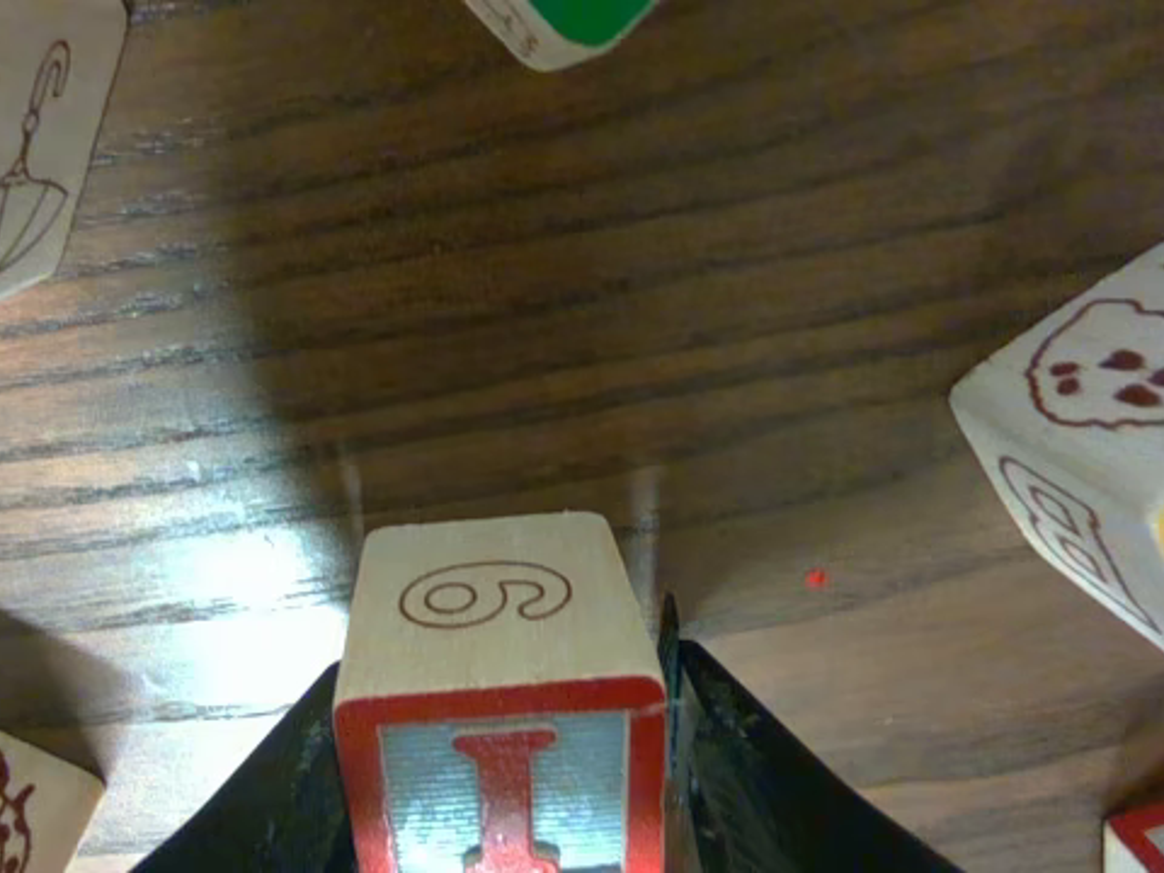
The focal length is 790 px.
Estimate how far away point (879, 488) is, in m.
0.099
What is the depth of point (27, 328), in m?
0.086
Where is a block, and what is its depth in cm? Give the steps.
Pixel: (500, 692)
Edges: (335, 693), (663, 693)
Size in pixels = 663 - 335 = 328 px
Real size ~ 3.3 cm
Depth = focal length * real size / size in pixels = 790 * 3.3 / 328 = 7.9 cm
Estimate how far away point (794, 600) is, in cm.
10.5
